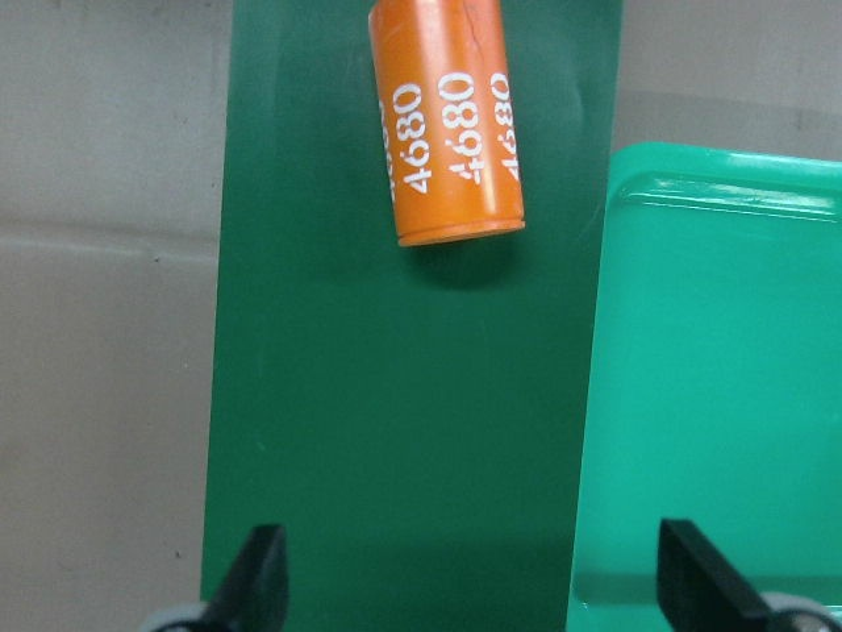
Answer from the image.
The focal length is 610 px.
fingertips to the orange cylinder at [440, 49] under 8 inches?
1) Yes
2) No
1) Yes

